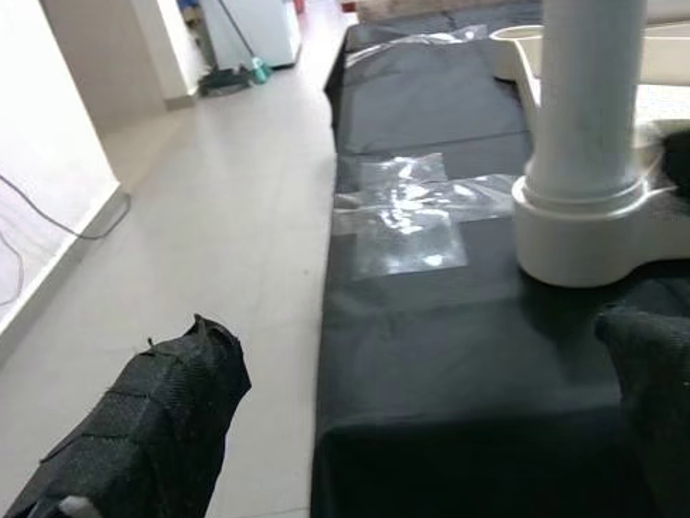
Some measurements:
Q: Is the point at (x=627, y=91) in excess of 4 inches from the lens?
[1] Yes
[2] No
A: 1
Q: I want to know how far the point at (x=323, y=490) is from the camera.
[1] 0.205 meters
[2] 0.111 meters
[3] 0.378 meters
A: 1
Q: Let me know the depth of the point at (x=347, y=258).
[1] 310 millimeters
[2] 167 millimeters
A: 1
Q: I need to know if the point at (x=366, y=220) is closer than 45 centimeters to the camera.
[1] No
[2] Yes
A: 2
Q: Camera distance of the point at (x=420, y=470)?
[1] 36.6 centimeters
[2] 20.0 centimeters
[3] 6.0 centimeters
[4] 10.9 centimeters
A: 2
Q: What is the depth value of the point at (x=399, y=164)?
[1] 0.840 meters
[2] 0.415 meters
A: 2
